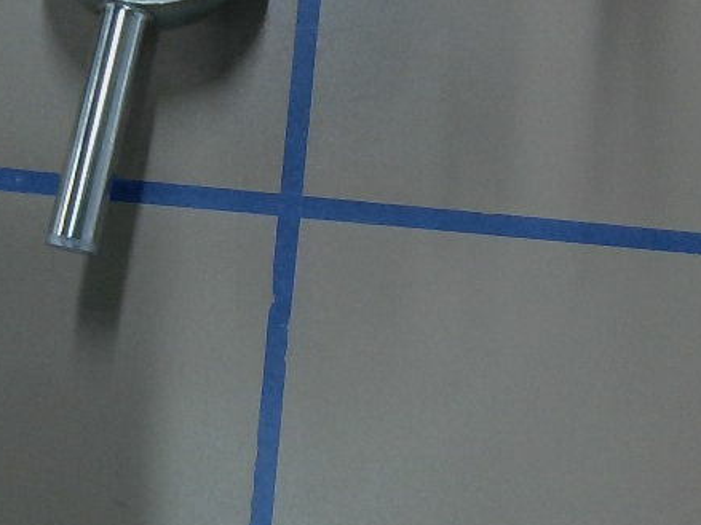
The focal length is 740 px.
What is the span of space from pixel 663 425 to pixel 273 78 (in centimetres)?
23.9

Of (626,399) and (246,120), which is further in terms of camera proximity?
(626,399)

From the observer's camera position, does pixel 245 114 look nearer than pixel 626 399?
Yes

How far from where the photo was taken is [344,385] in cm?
33.1

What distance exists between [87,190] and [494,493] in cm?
22.1

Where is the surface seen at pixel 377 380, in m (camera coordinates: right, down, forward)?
(0.012, 0.053, 0.333)

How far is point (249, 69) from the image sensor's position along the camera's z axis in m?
0.326

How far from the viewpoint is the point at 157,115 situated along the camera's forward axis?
1.053 feet

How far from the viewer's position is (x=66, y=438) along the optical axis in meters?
0.317

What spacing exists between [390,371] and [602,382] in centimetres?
9.9

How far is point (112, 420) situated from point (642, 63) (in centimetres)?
28.9

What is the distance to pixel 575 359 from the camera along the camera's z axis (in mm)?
344

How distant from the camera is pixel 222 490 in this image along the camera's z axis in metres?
0.325

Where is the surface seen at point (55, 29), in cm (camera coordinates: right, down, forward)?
(-12.9, -10.2, 31.6)

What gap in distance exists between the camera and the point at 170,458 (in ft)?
1.058

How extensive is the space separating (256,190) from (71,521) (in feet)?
0.547

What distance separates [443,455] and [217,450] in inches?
3.99

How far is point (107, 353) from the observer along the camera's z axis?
1.047ft

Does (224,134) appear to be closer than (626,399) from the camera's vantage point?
Yes

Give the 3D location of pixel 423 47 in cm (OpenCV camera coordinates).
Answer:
(3.3, -9.7, 33.5)

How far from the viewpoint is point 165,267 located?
0.322 meters
